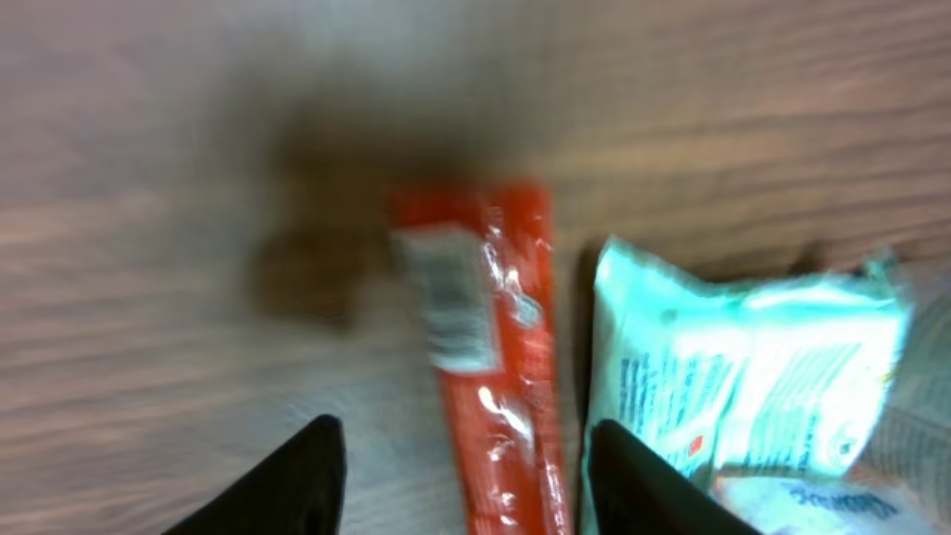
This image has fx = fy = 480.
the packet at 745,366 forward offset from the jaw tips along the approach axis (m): 0.021
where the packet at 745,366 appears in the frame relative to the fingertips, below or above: above
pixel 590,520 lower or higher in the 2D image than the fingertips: lower
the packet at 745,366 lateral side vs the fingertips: right
